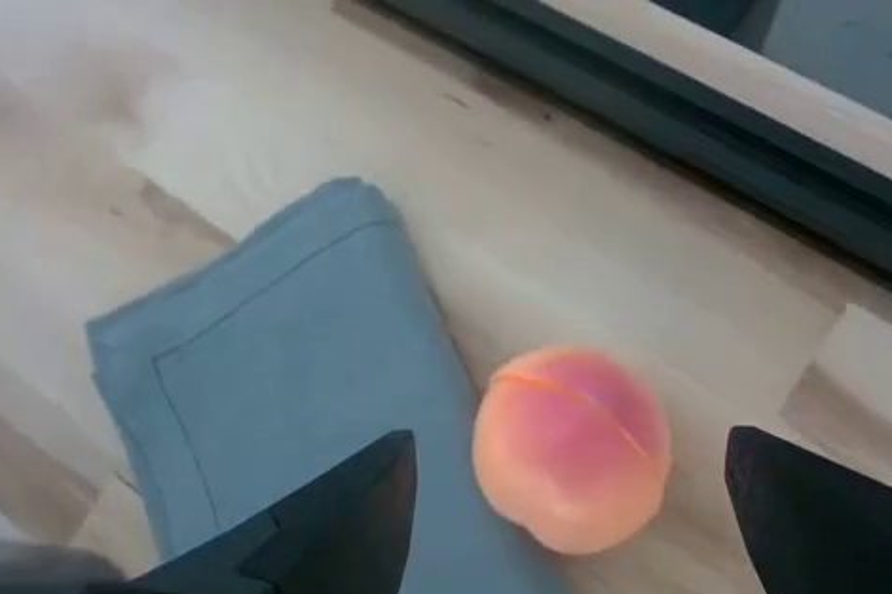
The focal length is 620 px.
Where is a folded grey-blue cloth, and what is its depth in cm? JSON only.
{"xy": [268, 407], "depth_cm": 19.5}
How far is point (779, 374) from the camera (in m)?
0.181
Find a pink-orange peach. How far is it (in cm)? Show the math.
Location: (574, 450)
Opposite edges: (488, 387), (657, 509)
Apparent size = √((657 - 488)² + (509 - 387)²) = 208 px
Physical size ≈ 5.3 cm
Distance = focal length · physical size / apparent size = 620 · 5.3 / 208 = 15.8 cm
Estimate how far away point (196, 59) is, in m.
0.231
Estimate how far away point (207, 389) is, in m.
0.199
